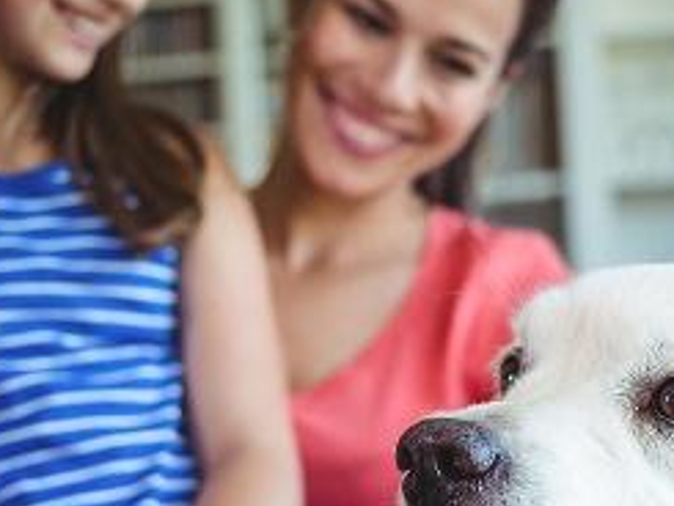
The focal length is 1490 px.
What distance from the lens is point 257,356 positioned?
4.47ft

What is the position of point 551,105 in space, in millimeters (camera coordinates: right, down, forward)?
(639, -435, 4472)

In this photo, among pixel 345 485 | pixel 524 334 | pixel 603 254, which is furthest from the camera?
pixel 603 254

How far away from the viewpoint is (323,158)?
1.66 m

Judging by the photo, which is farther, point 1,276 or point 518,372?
point 1,276

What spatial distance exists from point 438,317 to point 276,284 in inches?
7.9

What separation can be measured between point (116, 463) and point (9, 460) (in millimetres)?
91

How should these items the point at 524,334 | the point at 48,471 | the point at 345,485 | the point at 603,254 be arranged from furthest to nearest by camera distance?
the point at 603,254
the point at 345,485
the point at 48,471
the point at 524,334

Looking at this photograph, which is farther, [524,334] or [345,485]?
[345,485]

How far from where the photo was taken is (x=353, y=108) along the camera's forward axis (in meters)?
1.65

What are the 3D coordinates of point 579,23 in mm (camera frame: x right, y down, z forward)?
(711, -671, 4427)

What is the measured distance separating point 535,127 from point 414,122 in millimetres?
2874

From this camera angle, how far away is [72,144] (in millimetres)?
1431

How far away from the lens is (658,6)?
4.53m

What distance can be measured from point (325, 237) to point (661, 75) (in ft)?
9.89

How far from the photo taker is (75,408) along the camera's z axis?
1277 millimetres

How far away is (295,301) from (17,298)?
0.42 meters

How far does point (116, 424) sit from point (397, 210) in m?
0.56

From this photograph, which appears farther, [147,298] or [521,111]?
[521,111]

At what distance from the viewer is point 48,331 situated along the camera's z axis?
1.31m

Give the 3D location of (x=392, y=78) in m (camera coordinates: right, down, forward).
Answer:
(0.06, -0.19, 1.62)

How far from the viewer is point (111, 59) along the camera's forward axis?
1.49 m

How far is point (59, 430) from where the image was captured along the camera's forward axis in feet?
4.14
